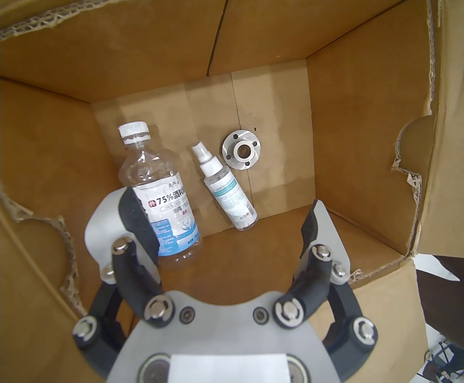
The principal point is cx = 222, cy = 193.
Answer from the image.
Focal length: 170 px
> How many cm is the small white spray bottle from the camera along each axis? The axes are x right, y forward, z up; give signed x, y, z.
-0.5, 22.4, 1.3
